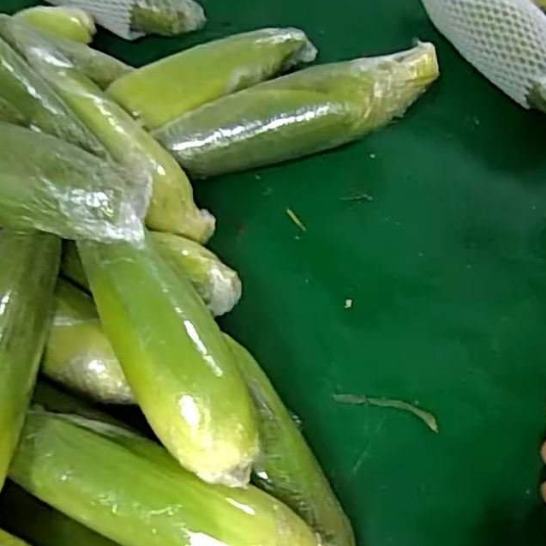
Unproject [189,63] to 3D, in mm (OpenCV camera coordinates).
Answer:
(-74, -188, 576)

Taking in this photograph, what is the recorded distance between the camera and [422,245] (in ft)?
1.771

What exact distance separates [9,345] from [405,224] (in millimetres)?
335

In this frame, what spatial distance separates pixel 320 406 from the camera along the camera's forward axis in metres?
0.466

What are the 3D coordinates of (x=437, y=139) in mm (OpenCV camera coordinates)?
(159, -128, 592)

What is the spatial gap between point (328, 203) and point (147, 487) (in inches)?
11.78

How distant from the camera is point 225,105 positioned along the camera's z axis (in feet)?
1.807

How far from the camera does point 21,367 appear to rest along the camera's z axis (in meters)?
0.368

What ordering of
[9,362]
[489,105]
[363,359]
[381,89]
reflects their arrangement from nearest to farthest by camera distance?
[9,362] → [363,359] → [381,89] → [489,105]

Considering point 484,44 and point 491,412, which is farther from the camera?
point 484,44

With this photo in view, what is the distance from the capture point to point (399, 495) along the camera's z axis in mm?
437

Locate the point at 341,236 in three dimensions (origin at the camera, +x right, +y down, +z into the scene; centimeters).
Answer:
(6.1, -3.2, 54.8)

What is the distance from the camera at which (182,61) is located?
574mm

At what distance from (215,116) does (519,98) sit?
292 millimetres

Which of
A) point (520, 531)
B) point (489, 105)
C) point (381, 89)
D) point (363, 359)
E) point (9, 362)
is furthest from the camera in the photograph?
point (489, 105)

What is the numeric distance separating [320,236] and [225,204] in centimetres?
8.8

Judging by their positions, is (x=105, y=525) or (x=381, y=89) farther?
(x=381, y=89)

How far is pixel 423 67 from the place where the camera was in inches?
21.14

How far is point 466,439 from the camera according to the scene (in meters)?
0.451

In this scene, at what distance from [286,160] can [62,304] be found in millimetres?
238

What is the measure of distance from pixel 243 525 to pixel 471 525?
177 millimetres

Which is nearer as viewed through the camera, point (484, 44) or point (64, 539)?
point (64, 539)

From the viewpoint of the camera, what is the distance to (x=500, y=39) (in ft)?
1.880
